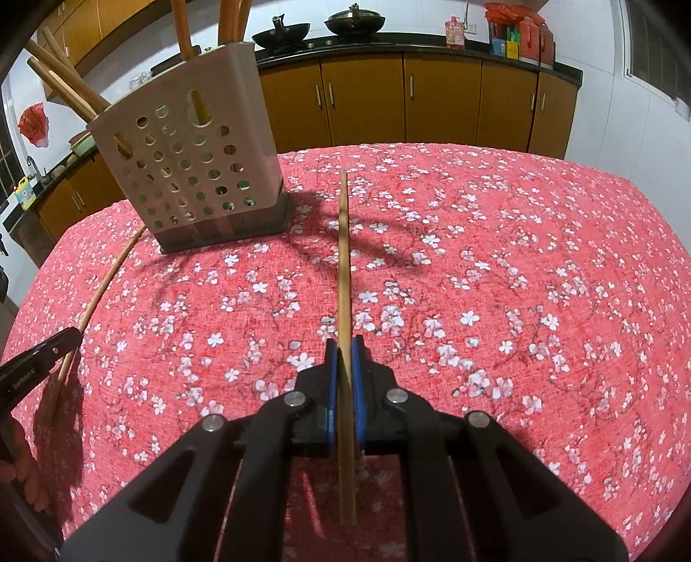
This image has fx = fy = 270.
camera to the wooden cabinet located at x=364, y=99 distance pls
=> I'd estimate 1.028 meters.
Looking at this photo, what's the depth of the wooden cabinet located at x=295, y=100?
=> It's roughly 1.013 meters from the lens.
